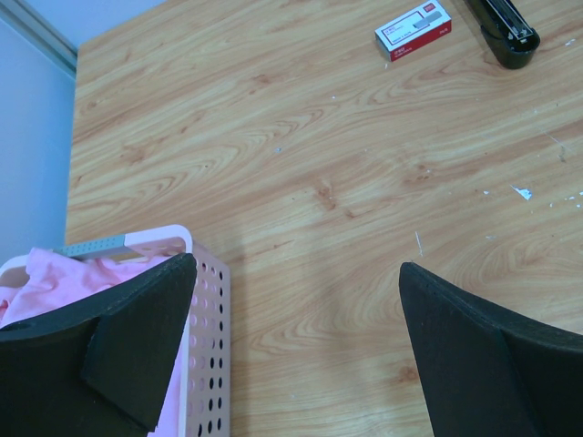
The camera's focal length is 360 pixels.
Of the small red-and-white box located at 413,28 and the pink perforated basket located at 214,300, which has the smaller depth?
The pink perforated basket is in front.
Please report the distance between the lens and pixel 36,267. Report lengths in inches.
I'd estimate 11.7 inches.
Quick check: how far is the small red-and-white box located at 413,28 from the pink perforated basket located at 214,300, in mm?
Roughly 335 millimetres in a straight line.
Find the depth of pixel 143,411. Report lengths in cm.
10.4 centimetres or so.
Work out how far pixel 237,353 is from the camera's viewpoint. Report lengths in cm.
The depth is 31.7 centimetres.
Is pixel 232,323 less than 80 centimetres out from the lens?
yep
